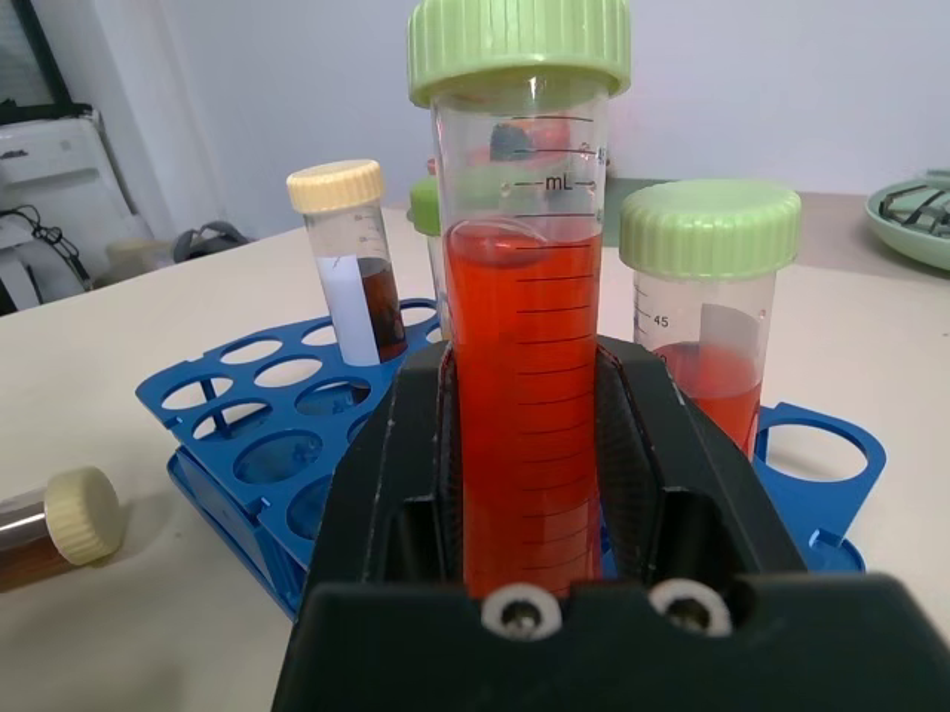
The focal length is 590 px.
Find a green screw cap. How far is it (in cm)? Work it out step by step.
Pixel: (690, 229)
Endpoints: (622, 229), (799, 229)
Apparent span = 799 - 622 = 177 px
Actual span ~ 3.0 cm
Distance from the camera = focal length * actual span / apparent span = 590 * 3.0 / 177 = 10.0 cm
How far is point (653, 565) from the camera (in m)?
0.07
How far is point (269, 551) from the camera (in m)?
0.16
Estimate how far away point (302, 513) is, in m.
0.16
